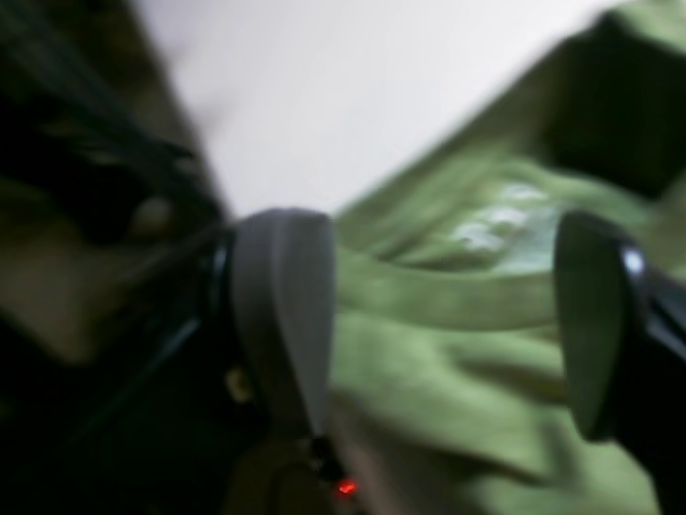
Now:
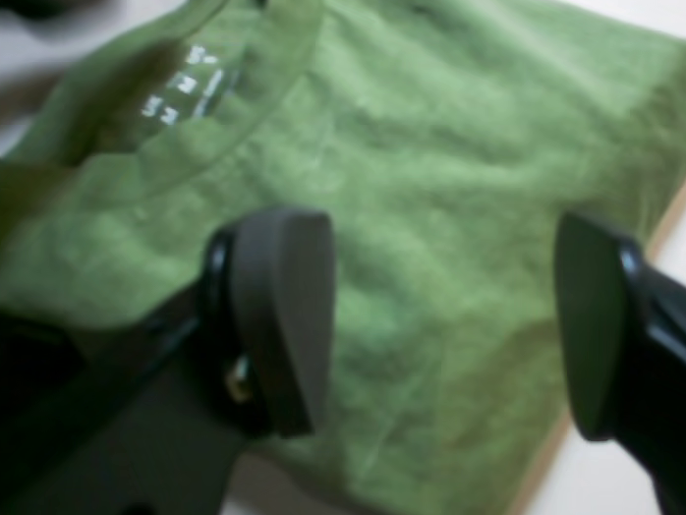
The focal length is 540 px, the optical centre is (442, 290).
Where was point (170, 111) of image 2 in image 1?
[494, 239]
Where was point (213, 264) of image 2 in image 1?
on the gripper
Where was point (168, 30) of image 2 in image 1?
[490, 159]
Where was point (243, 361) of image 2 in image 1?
on the gripper
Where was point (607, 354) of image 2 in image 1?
on the gripper
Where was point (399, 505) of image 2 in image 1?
out of view
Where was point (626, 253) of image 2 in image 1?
on the gripper
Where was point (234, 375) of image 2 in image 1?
on the gripper
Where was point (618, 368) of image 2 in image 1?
on the gripper
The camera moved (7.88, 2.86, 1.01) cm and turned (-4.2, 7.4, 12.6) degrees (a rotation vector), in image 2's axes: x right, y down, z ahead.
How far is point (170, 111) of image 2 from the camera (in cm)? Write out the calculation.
In image 1: (494, 239)
Lens distortion: small
With the camera's turn undone = (494, 239) rotated by (4.2, -7.4, -12.6) degrees = (408, 197)
Shift in x = 408 - 170 = 238 px
Pixels from centre = 408 - 442 = -34 px
Depth = (focal length * move right - pixels from centre * move ahead) / shift = (540 * 7.88 - (-34) * 1.01) / 238 = (4255.2 - (-34.34)) / 238 = 4289.54 / 238 = 18.0 cm
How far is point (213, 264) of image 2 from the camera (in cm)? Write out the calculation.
In image 1: it moves with the camera, so can't triangulate
Depth by eye: about 8.2 cm
